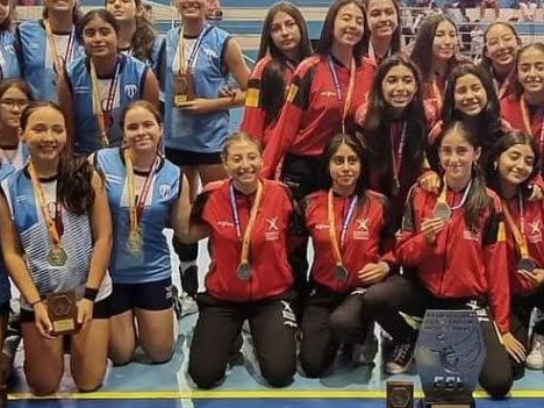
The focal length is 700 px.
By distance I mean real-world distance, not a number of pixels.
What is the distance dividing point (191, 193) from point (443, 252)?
156 cm

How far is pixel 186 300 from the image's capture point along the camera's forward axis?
4899mm

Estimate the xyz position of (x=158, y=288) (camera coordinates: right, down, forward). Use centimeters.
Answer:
(-59, 45, 382)

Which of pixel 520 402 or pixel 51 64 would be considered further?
pixel 51 64

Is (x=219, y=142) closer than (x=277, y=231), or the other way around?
(x=277, y=231)

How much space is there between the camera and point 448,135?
3530 millimetres

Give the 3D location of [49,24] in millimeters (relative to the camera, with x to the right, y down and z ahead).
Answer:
(-1318, -1073, 4248)

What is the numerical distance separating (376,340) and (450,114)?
138 cm

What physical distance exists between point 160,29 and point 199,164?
11.3 m

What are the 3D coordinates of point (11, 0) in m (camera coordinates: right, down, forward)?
(-1.55, -1.22, 4.26)

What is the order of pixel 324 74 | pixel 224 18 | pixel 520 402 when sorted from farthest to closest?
pixel 224 18
pixel 324 74
pixel 520 402

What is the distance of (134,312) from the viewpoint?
3912 mm

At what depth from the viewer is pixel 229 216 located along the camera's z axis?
12.2 feet

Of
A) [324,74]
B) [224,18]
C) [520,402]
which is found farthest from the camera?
[224,18]

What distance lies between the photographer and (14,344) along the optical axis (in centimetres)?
401

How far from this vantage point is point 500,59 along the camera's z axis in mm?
4157

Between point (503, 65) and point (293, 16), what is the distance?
1329mm

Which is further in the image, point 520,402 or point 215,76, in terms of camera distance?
point 215,76

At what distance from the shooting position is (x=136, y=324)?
404 centimetres

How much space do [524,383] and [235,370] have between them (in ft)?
5.02

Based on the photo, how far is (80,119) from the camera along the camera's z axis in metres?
4.19

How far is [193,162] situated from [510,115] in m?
2.01

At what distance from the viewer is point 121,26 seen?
14.7 feet
